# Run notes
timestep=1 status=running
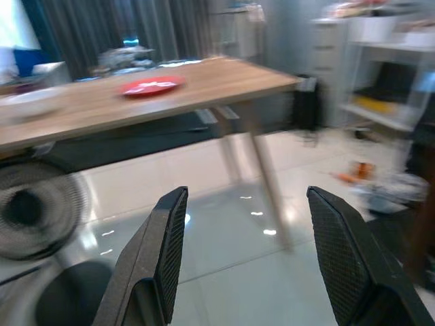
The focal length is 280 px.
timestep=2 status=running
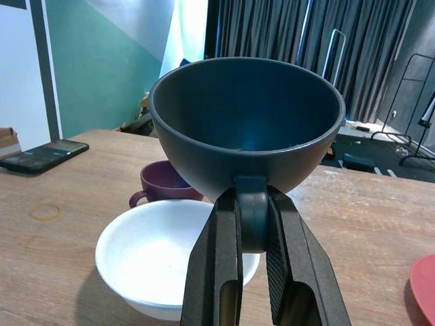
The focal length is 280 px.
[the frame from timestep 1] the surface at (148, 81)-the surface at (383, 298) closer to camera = surface at (383, 298)
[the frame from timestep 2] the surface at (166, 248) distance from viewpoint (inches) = 11
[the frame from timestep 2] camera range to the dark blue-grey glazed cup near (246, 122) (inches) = 7
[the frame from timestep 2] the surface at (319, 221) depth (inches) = 15
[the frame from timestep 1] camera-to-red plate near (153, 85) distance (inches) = 34
